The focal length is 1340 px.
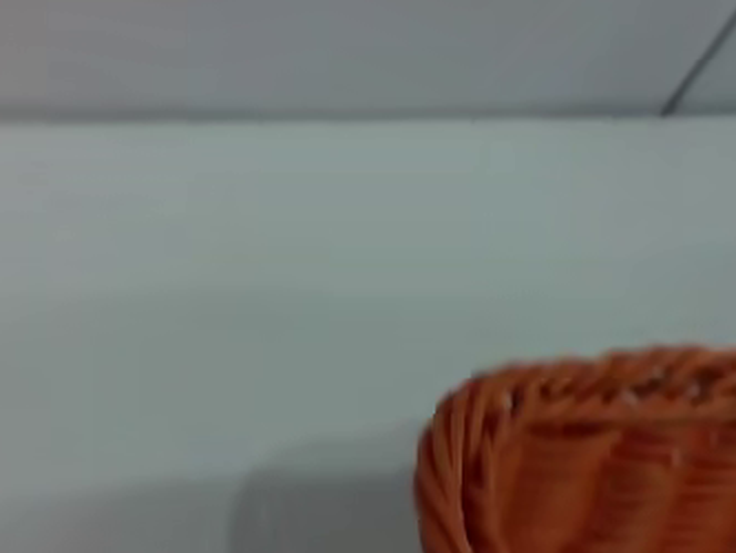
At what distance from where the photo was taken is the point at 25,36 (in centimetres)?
41.8

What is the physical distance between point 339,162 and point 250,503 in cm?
14.3

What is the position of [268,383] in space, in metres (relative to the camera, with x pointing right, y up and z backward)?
(-0.031, -0.034, -0.420)

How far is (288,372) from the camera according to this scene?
1.394 feet

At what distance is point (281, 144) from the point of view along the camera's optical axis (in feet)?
1.57

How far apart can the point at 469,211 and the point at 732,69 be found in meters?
0.13

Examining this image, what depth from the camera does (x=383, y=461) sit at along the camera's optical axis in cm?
41.7

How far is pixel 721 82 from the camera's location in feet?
1.80

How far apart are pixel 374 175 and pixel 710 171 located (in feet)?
0.48

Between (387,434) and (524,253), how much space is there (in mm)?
96

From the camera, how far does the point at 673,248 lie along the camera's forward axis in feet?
1.66

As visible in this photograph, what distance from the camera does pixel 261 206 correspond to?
461mm

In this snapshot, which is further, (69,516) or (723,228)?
(723,228)

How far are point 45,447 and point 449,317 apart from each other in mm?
148

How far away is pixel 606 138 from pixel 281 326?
0.562 ft

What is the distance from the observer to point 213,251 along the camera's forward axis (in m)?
0.44

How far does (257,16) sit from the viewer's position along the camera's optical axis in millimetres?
434

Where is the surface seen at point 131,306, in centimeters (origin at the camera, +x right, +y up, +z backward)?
(-7.4, -0.9, -41.9)

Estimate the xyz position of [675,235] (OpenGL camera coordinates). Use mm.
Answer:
(115, 15, -512)

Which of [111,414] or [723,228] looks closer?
[111,414]

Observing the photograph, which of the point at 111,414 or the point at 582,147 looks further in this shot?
the point at 582,147
